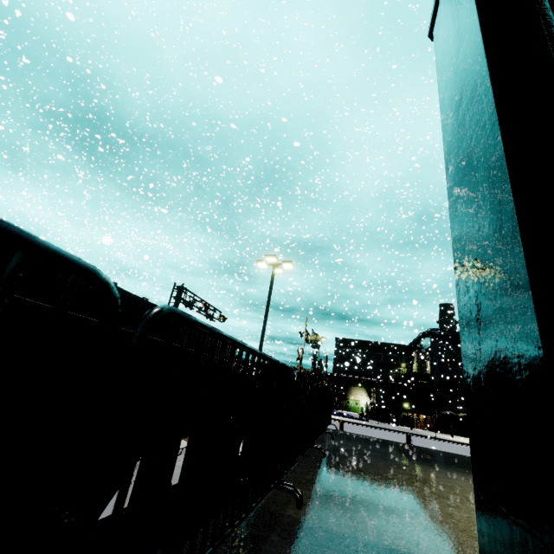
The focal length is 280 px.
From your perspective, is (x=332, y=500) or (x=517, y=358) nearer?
(x=517, y=358)

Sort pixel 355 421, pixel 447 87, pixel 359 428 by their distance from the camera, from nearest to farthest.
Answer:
1. pixel 447 87
2. pixel 359 428
3. pixel 355 421

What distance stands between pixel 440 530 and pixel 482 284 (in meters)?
1.93

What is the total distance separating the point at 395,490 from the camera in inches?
115

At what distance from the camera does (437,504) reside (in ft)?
8.84

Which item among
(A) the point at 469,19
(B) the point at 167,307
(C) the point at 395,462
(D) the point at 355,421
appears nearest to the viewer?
(B) the point at 167,307

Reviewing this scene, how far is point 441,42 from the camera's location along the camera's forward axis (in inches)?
115

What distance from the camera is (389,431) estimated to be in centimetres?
2948

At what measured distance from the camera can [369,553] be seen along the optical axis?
1.61m

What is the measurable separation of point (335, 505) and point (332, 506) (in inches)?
1.6

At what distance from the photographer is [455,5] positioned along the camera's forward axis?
246cm

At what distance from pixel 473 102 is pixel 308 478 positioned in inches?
140

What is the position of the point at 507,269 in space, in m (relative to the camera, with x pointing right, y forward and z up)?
(1.15, 1.38, 0.04)

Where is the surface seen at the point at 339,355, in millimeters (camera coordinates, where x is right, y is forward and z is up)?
(14146, 62438, -17658)

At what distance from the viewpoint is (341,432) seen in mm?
7074

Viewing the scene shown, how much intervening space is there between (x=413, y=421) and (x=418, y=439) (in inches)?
599

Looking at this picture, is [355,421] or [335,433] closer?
[335,433]

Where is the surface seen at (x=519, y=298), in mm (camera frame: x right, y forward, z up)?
(1111, 1268, -97)

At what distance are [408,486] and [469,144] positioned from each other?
11.5 feet

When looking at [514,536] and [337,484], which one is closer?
[514,536]

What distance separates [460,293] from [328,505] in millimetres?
1946

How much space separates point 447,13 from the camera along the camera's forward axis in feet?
8.96

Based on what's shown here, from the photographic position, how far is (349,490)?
8.76 feet
